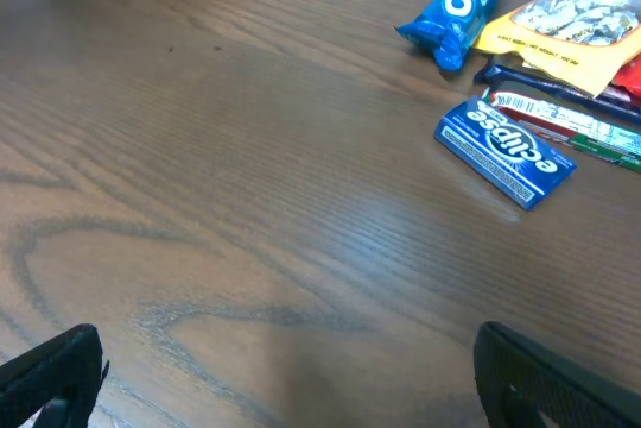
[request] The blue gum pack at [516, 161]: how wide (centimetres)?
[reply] 3.7 cm
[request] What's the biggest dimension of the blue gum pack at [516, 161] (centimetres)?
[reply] 7.5 cm, roughly.
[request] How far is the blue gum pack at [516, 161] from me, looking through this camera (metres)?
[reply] The camera is 0.228 m from the blue gum pack at [516, 161].
